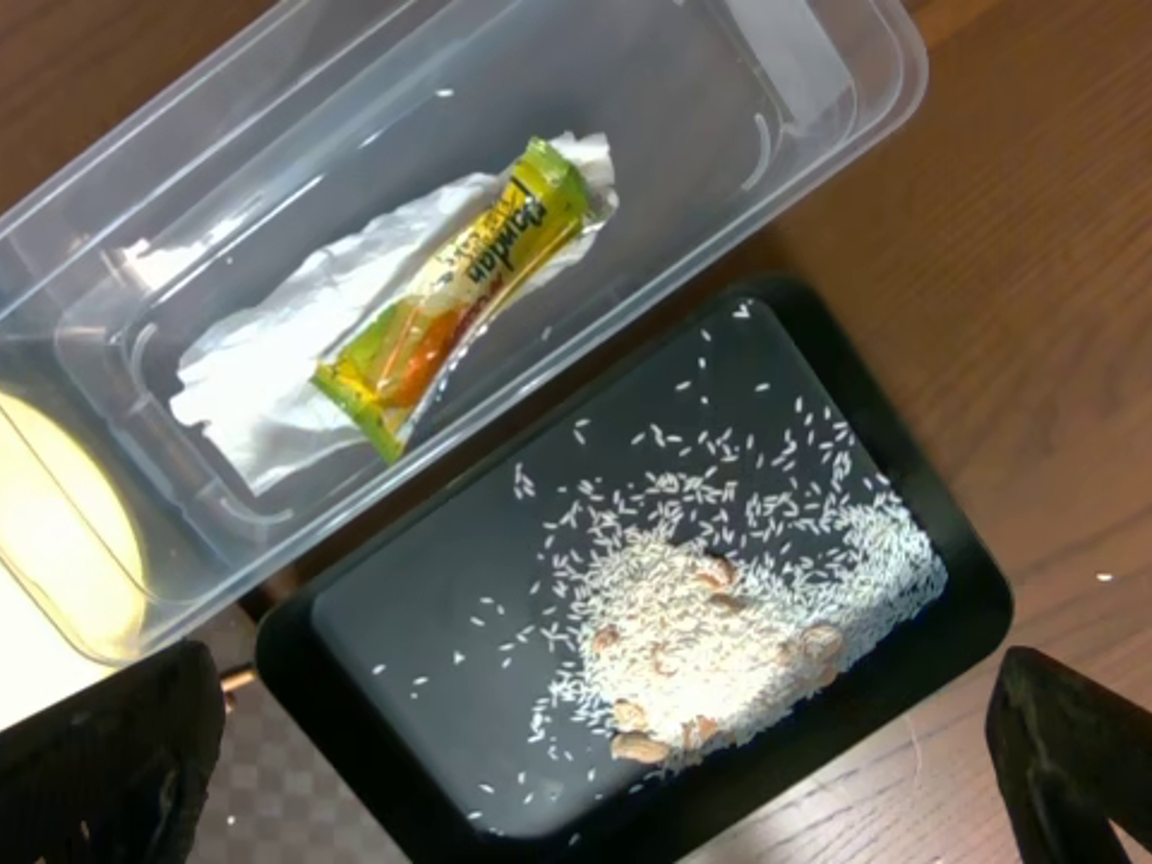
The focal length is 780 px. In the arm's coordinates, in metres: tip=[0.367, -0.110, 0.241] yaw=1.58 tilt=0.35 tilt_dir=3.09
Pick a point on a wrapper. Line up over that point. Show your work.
Wrapper: pixel (454, 286)
Spot straight below the gripper: (586, 461)
Offset right in the picture ~ -0.052 m
Offset up in the picture ~ 0.073 m
Picture right, in the arm's axes = (cos(yaw), sin(yaw)) = (cos(1.58), sin(1.58)) = (-0.009, 1.000)
Picture up, in the arm's axes = (-sin(yaw), cos(yaw)) = (-1.000, -0.009)
Move = offset right * picture right + offset up * picture up = -0.052 * (-0.009, 1.000) + 0.073 * (-1.000, -0.009) = (-0.073, -0.053) m
Goal = tip + move = (0.367, -0.110) + (-0.073, -0.053) = (0.294, -0.163) m
Distance to move = sqrt((-0.073)**2 + (-0.053)**2) = 0.090 m
Lined up already (within 0.02 m)? 0.090 >= 0.02, so no
